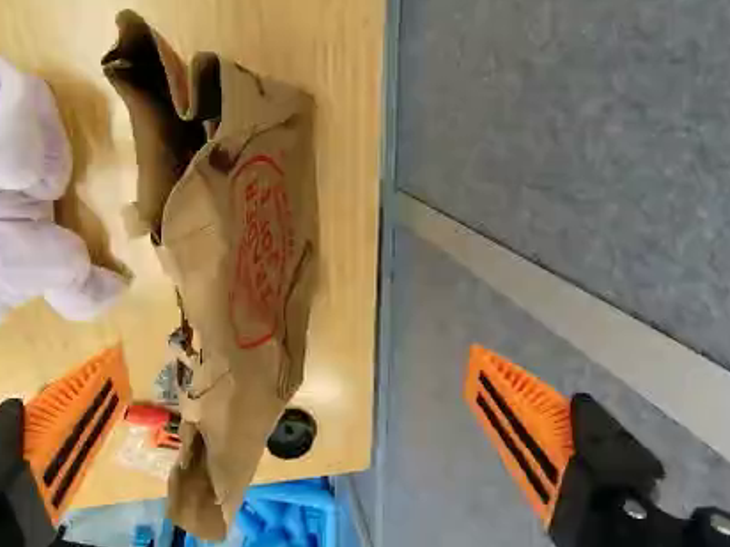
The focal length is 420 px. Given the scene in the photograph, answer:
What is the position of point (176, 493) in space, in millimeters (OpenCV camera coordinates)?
(-142, 165, 304)

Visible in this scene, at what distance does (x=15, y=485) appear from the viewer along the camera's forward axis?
0.073m

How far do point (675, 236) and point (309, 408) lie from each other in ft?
1.801

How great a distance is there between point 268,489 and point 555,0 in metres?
1.422

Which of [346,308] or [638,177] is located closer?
[638,177]

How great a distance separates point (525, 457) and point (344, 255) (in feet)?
1.601

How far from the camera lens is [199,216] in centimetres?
25.1

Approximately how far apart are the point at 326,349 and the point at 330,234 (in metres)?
0.180

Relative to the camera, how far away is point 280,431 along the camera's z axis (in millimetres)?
660

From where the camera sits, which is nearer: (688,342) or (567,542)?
(567,542)

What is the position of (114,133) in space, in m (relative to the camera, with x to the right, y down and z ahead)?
(-0.286, -0.161, 0.446)

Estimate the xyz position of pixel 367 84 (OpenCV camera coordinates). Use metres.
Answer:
(0.001, -0.228, 0.511)

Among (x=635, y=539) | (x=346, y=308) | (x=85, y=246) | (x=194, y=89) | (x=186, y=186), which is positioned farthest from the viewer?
(x=346, y=308)

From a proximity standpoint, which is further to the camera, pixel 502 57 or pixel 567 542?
pixel 502 57

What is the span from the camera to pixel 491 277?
1.302 feet

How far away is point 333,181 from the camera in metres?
0.546

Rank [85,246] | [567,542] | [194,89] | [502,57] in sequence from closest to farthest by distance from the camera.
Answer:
[567,542] < [194,89] < [502,57] < [85,246]

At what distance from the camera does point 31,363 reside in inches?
20.53

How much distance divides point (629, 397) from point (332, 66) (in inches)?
16.85

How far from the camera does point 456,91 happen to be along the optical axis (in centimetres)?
41.9

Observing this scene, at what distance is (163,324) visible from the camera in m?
0.555

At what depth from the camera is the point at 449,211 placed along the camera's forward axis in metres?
0.460

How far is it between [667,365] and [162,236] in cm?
28.0
